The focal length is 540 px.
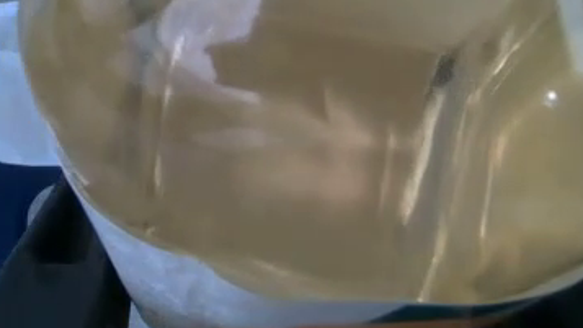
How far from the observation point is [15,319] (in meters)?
0.068

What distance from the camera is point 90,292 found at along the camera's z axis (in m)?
0.074

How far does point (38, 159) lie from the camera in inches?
5.73

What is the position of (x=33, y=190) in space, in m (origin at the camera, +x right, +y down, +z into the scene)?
(-0.081, 0.008, 0.162)

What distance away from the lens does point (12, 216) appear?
15.6 cm

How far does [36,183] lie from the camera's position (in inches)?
6.42

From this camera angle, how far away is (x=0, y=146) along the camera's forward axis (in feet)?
0.446

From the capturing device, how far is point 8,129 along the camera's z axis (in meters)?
0.137

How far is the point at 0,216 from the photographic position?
153 millimetres

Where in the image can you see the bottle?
[373, 79]
